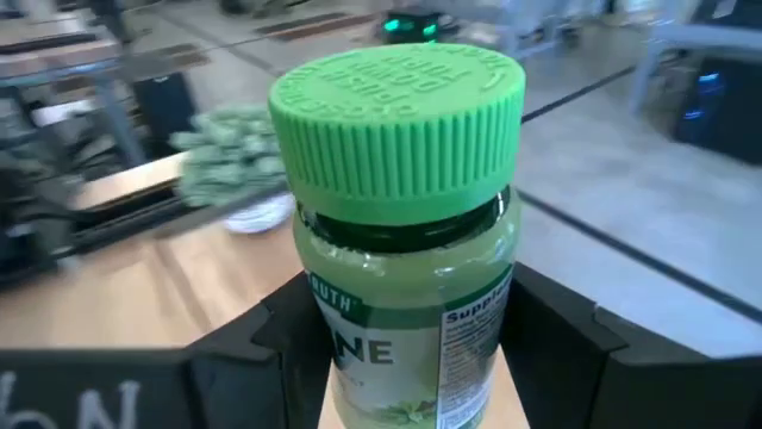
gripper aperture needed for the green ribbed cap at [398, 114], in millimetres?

38 millimetres

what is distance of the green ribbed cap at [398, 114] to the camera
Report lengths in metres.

0.05 metres

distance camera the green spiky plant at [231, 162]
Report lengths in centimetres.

40 centimetres

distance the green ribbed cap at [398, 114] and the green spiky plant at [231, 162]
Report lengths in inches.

15 inches

